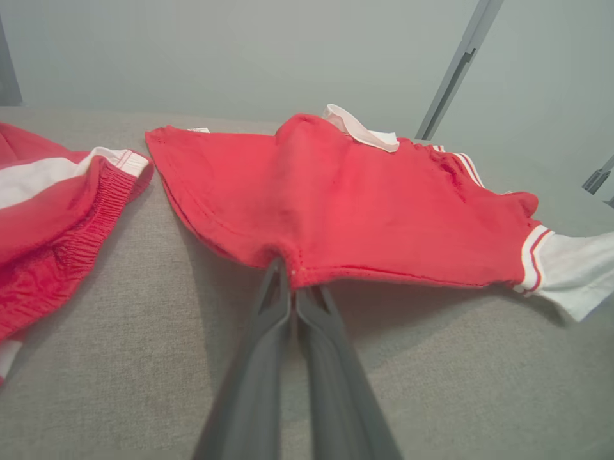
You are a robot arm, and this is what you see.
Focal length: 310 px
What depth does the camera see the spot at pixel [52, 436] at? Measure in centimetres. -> 13.7 centimetres
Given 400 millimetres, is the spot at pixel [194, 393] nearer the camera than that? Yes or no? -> yes
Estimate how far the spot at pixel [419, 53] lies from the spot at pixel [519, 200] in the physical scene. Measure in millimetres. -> 549 millimetres
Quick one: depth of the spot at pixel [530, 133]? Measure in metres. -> 1.045 metres
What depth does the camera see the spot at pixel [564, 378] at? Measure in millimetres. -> 245 millimetres
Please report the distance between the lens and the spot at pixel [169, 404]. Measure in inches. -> 6.3 inches
